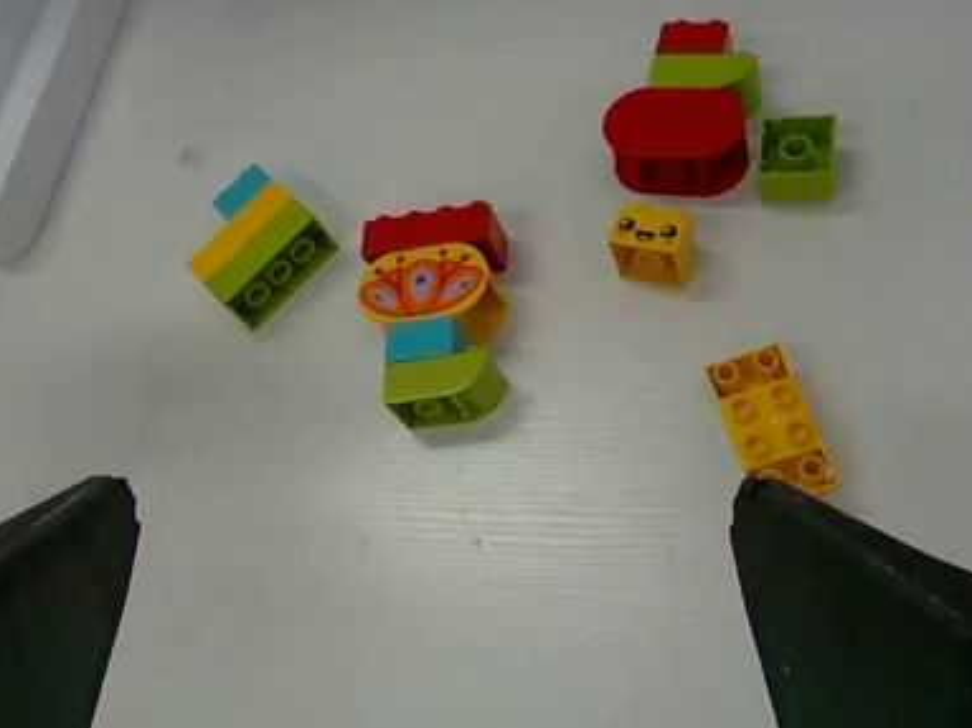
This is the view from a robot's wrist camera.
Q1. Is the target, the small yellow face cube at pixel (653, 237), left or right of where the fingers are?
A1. right

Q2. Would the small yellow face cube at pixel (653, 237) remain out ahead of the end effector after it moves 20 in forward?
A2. no

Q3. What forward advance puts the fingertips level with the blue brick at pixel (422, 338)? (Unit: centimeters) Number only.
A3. 21.1

